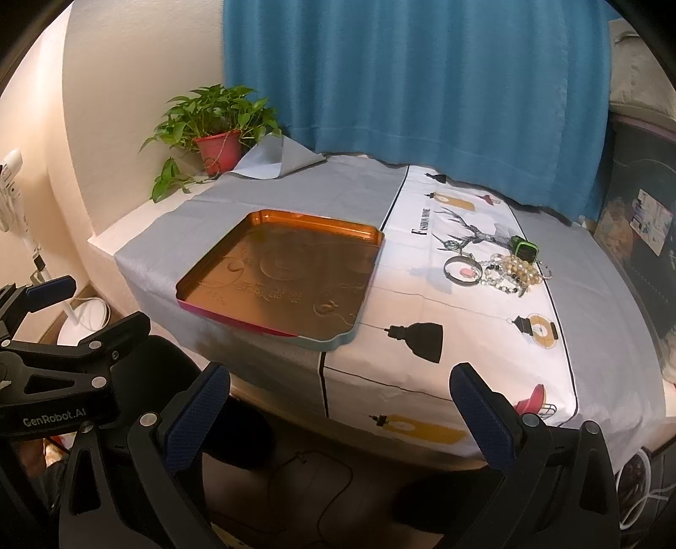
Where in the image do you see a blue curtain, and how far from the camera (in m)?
(402, 85), 0.550 m

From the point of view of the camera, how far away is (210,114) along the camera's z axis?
55.2cm

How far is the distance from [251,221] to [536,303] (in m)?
0.519

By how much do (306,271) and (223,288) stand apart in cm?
12.0

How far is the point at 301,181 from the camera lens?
64.5 cm

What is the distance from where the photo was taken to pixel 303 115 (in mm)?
710

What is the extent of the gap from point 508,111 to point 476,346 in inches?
25.05

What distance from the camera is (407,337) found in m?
0.280

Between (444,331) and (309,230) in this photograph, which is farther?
(309,230)

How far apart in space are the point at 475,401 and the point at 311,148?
2.885 feet

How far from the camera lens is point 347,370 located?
26.7cm

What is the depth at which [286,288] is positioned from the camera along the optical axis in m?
0.338

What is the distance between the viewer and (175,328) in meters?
0.414

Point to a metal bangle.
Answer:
(463,273)

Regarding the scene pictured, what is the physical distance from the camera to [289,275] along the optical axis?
1.166 ft

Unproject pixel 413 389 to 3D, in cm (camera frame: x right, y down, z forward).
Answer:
(7.7, 10.7, 24.6)

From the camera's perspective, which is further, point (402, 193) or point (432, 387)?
point (402, 193)

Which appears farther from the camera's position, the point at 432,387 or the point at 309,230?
the point at 309,230

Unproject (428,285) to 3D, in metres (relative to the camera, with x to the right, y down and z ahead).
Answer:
(0.123, -0.001, 0.346)

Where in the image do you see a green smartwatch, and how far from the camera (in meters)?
(524,250), 0.387 meters
